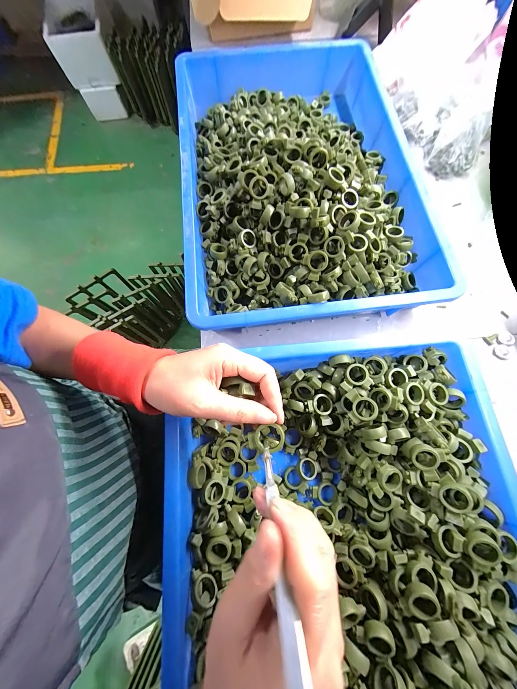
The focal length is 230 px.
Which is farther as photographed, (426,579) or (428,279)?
(428,279)

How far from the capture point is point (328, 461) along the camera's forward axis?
0.309 metres

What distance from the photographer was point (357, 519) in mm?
282

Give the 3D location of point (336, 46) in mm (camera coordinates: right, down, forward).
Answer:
(150, -571, 436)

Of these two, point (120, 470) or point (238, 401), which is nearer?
point (238, 401)

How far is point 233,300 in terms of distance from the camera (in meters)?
0.344

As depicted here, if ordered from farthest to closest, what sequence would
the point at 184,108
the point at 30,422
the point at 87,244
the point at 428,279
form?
the point at 87,244 → the point at 184,108 → the point at 428,279 → the point at 30,422

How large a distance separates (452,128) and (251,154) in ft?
1.243

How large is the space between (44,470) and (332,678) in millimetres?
223

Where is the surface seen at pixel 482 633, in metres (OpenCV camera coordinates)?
(0.215, 0.278, 0.218)

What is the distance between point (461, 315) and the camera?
1.236 ft

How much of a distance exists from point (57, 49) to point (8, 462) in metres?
2.581

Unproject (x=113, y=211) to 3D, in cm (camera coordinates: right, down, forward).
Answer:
(-88.6, -81.3, 138.9)

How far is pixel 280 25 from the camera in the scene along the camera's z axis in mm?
518

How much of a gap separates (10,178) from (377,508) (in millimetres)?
2614

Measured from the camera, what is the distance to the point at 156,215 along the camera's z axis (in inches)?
53.58

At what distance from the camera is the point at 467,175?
44.3 centimetres

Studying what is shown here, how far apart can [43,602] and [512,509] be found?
1.367ft

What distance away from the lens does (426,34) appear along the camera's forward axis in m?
0.444

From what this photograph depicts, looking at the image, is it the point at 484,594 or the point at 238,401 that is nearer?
the point at 238,401

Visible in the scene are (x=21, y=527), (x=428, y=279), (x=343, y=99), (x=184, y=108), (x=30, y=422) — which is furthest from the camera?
(x=343, y=99)

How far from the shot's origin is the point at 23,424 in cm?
17.2

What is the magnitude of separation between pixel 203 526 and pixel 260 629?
0.137 meters
